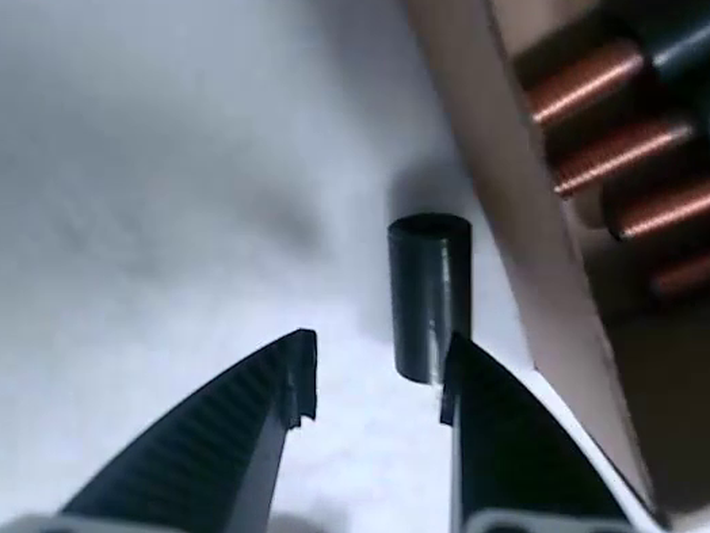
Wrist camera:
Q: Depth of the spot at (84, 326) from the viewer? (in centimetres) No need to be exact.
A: It's about 14 cm away.
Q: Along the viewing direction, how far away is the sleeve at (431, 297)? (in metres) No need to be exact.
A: Close to 0.13 m.
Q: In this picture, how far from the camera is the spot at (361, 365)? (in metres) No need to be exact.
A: Approximately 0.15 m.
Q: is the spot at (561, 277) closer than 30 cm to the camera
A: Yes.
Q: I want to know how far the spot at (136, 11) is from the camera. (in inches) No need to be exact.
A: 5 in from the camera.
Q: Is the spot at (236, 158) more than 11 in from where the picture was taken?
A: No.
